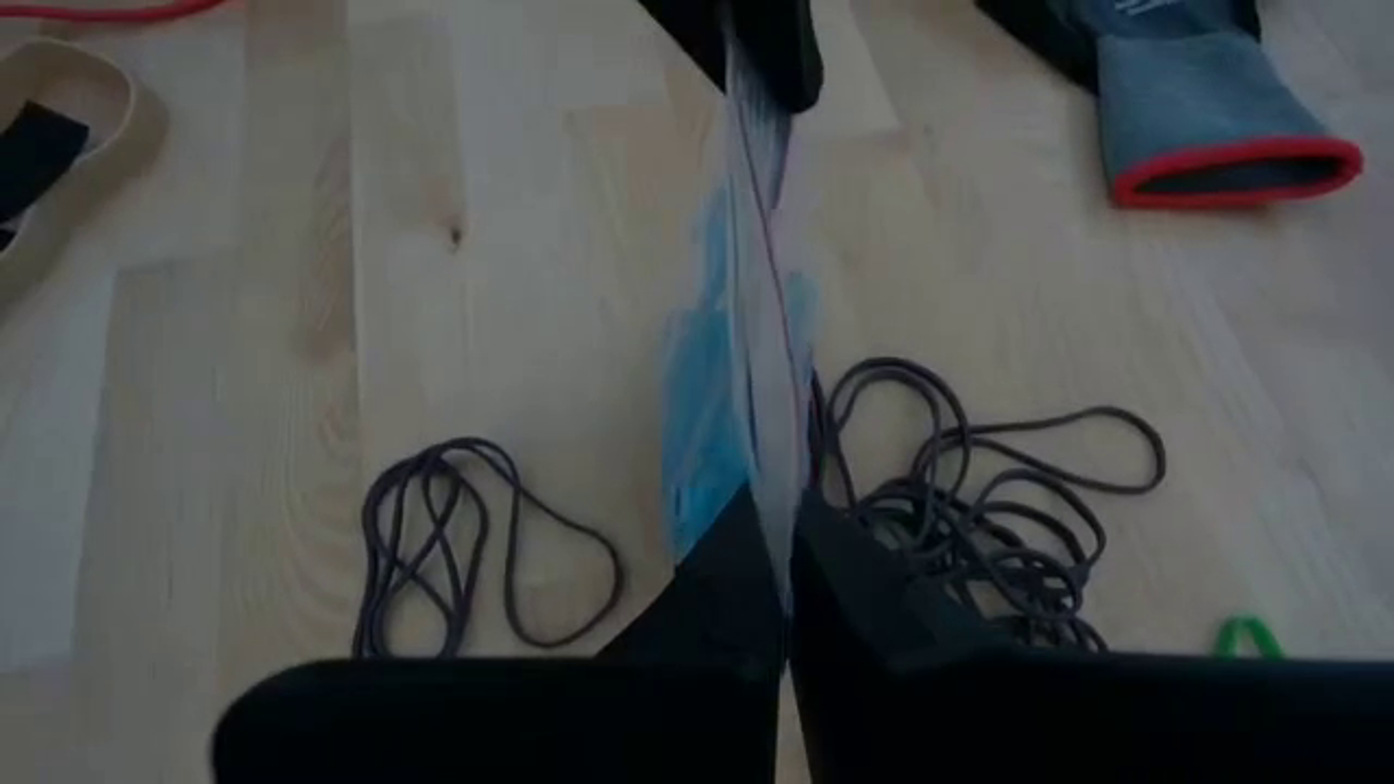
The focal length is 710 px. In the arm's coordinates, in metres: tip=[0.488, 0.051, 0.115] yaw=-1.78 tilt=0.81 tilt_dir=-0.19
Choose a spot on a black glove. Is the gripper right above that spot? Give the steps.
Black glove: at (1216, 142)
Spot straight below the gripper: (745, 622)
Offset right in the picture ≈ 0.171 m
Offset up in the picture ≈ 0.160 m
Picture right, in the arm's axes = (cos(yaw), sin(yaw)) = (cos(-1.78), sin(-1.78)) = (-0.208, -0.978)
Picture up, in the arm's axes = (-sin(yaw), cos(yaw)) = (0.978, -0.208)
Move = offset right × picture right + offset up × picture up = 0.171 × (-0.208, -0.978) + 0.160 × (0.978, -0.208) = (0.121, -0.201) m
Target = tip + move = (0.488, 0.051) + (0.121, -0.201) = (0.609, -0.150) m
Length of the move = √(0.121² + (-0.201)²) = 0.235 m
Lined up (within 0.02 m)? 0.235 ≥ 0.02, so no
